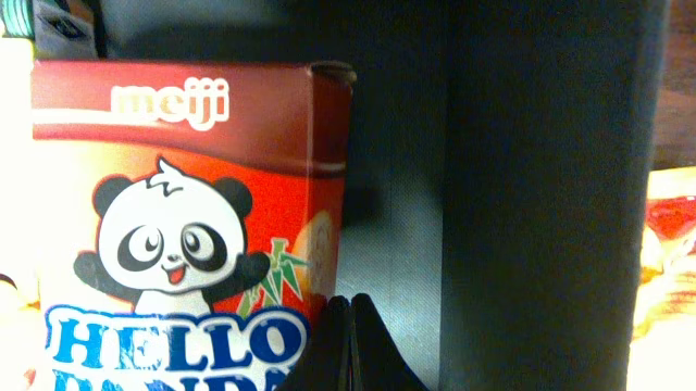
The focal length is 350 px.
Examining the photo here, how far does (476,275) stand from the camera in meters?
0.111

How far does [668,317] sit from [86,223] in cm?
19.0

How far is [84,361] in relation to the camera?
73mm

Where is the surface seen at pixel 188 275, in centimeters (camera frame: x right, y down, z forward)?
(-3.3, 1.7, 7.4)

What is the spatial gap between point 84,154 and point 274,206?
40 mm

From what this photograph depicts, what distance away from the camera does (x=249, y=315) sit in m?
0.076

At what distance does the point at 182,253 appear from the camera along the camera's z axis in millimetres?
73

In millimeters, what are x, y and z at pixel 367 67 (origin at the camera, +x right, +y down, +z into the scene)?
(7, -42, 116)

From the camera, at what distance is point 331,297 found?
9.5cm

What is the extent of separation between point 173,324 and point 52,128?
0.047m

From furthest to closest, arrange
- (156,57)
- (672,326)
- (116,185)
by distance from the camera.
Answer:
(672,326), (156,57), (116,185)

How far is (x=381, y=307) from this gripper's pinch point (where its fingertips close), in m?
0.036

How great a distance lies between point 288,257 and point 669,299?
0.483 feet

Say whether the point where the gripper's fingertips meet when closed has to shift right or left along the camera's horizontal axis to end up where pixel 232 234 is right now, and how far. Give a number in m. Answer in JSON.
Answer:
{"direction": "left", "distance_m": 0.024}

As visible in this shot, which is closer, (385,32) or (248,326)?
(248,326)

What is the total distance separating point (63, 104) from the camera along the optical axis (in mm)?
70

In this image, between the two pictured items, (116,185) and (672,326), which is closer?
(116,185)

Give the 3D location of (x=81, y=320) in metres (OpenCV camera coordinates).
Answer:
(-0.055, 0.026, 0.073)

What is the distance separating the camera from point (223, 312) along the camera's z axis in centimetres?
7.5

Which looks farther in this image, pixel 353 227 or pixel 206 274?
pixel 353 227

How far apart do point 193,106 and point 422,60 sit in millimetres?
78

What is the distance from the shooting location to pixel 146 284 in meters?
0.073

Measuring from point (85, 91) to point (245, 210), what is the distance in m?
0.039

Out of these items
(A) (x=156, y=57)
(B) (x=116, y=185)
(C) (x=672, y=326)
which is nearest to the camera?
(B) (x=116, y=185)

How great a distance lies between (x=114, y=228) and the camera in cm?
7.2

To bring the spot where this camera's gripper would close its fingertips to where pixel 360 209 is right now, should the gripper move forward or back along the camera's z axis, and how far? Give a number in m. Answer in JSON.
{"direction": "forward", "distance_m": 0.028}

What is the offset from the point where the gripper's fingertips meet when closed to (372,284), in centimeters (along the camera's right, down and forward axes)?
(1.0, -0.3, 3.1)
